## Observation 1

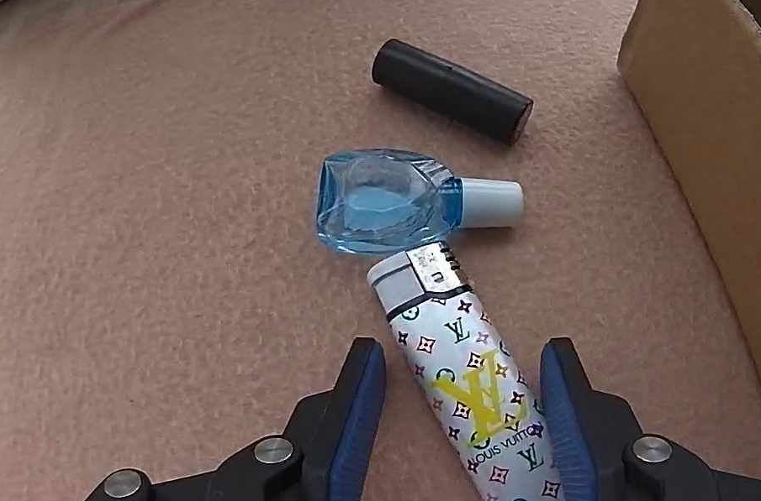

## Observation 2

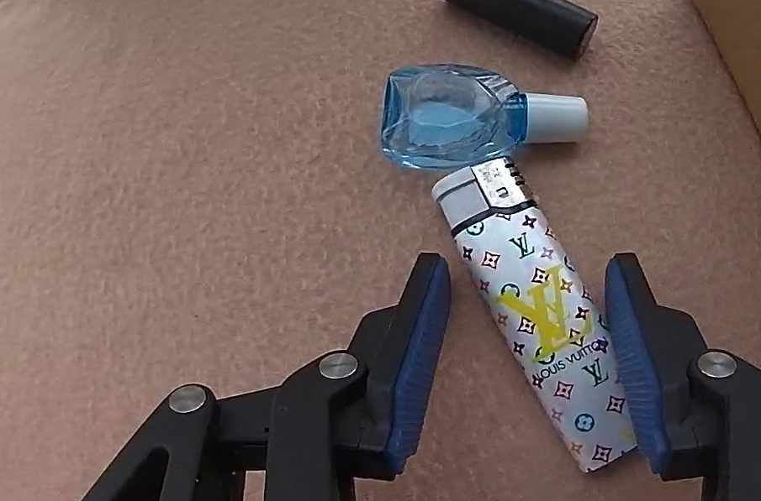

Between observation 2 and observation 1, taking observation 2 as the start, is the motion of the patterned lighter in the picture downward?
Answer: yes
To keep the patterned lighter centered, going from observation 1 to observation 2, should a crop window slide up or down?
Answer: up
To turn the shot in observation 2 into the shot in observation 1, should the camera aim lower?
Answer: no
